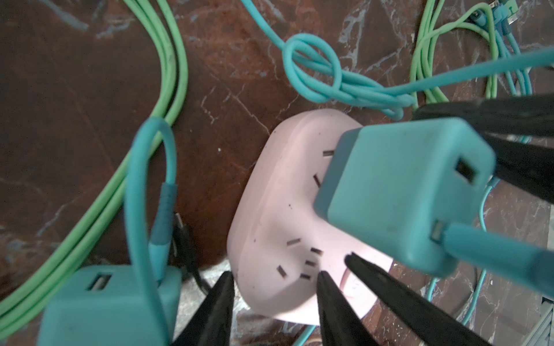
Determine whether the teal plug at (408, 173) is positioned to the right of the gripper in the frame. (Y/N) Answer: Y
